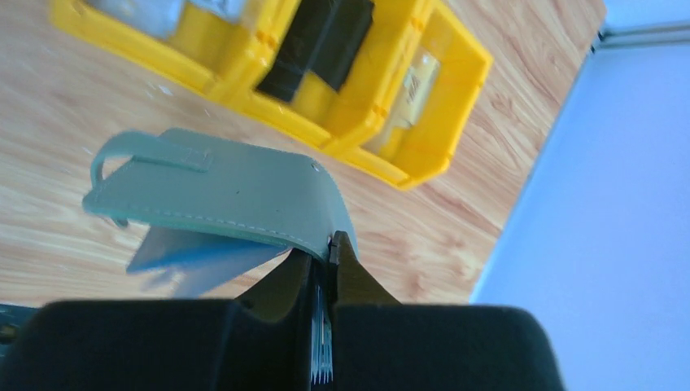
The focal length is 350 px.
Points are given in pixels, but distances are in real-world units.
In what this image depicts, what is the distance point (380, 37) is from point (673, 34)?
0.613 meters

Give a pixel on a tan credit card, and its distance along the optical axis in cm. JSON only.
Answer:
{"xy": [415, 85], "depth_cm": 42.6}

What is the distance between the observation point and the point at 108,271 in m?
0.312

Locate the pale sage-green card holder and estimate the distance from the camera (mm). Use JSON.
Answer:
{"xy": [220, 191], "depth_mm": 122}

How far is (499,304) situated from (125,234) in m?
0.649

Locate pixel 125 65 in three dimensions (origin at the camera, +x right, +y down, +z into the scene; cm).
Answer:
(-17.4, -10.3, 27.9)

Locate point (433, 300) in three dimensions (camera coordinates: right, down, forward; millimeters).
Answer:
(153, 180, 584)

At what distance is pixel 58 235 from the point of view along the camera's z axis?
0.934ft

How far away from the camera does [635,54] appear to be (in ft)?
2.130

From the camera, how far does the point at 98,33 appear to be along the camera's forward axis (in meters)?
0.236

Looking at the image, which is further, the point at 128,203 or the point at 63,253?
the point at 63,253

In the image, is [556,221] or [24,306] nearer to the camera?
[24,306]

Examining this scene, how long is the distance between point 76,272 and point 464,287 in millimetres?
561

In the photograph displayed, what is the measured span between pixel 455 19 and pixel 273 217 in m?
0.325

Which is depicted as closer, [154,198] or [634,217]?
[154,198]

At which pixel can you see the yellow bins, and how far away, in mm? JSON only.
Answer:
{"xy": [468, 65], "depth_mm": 402}

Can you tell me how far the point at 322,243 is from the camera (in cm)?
12.0

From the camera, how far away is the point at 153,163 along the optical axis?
5.19 inches

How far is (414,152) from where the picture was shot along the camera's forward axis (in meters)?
0.430

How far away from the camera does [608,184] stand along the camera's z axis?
61.3 centimetres
